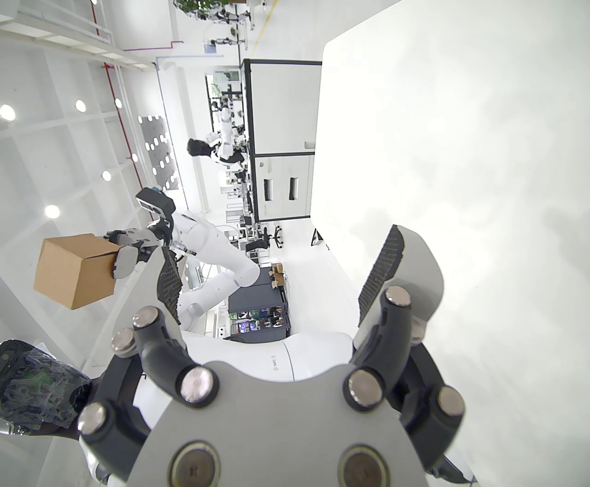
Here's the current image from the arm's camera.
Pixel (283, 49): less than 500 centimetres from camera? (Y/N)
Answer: Y.
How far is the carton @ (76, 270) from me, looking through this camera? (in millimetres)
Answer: About 297 millimetres.
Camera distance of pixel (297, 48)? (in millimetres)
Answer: About 2737 millimetres.
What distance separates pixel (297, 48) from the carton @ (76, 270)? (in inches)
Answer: About 137 inches.
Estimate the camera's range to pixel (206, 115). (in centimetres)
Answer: About 611 centimetres.
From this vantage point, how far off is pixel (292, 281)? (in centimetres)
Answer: About 510 centimetres.
